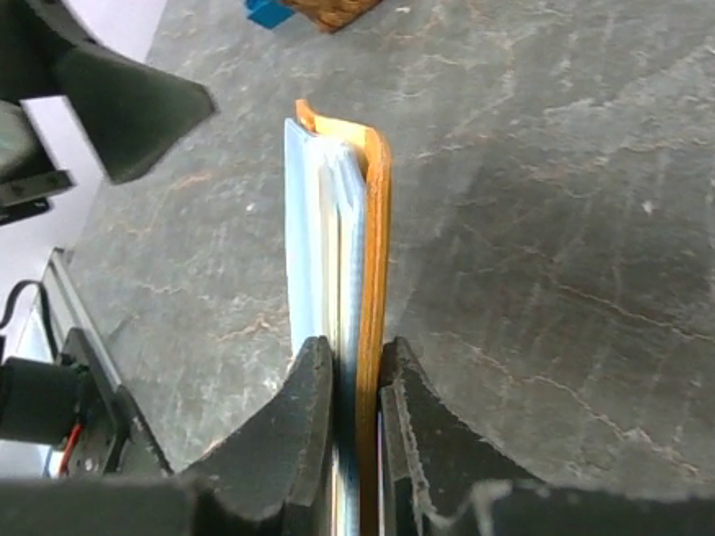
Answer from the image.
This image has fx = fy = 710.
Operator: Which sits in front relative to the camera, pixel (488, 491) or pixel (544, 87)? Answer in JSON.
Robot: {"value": "pixel (488, 491)"}
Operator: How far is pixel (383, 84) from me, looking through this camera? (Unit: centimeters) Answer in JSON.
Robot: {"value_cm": 34.8}
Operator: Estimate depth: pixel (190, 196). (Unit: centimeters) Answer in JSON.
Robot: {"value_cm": 51.6}
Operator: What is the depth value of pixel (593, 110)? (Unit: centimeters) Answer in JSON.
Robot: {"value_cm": 23.7}
